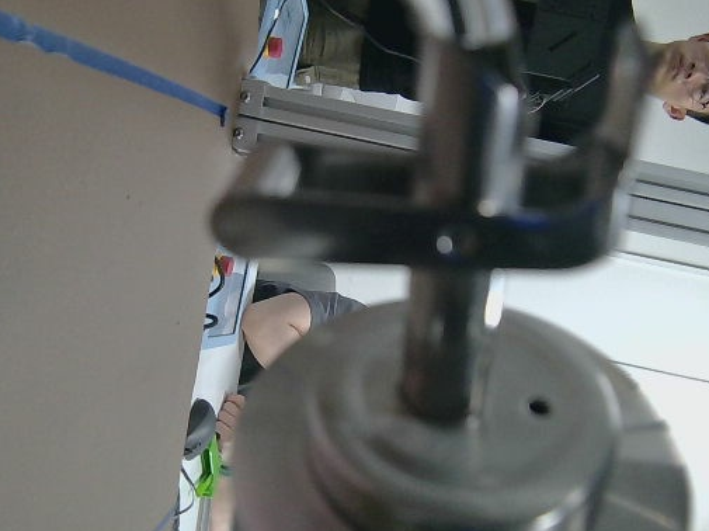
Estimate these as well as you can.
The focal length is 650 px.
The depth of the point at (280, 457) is 5 inches.
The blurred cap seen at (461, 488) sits 4 inches from the camera.
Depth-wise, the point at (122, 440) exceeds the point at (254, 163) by 15 inches.
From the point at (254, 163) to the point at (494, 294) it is 2 inches.
